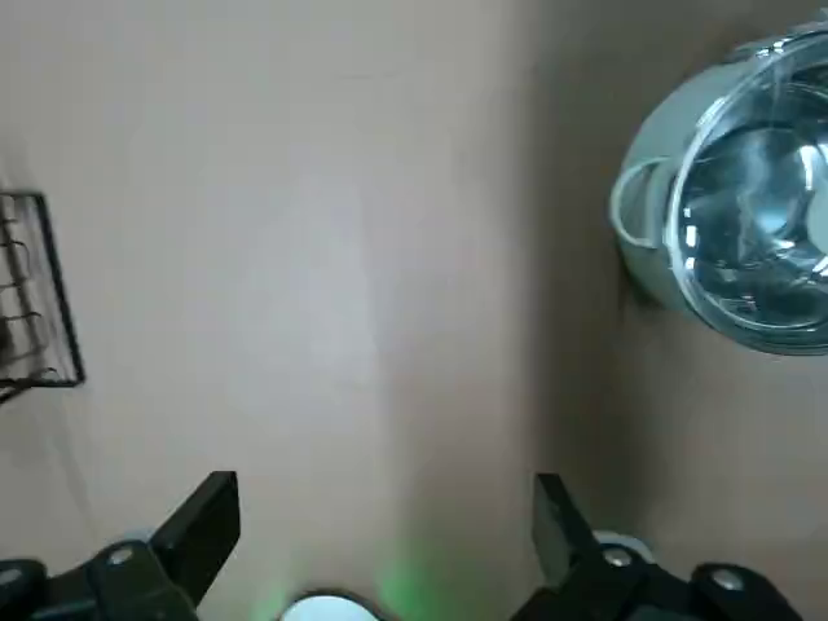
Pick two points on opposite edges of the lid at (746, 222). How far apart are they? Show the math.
Physical size ~ 19.8 cm
Opposite edges: (746, 79), (746, 343)
Size in the image = 343 - 79 = 264 px
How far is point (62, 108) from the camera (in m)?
0.519
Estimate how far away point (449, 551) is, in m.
0.647
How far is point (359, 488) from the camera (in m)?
0.629
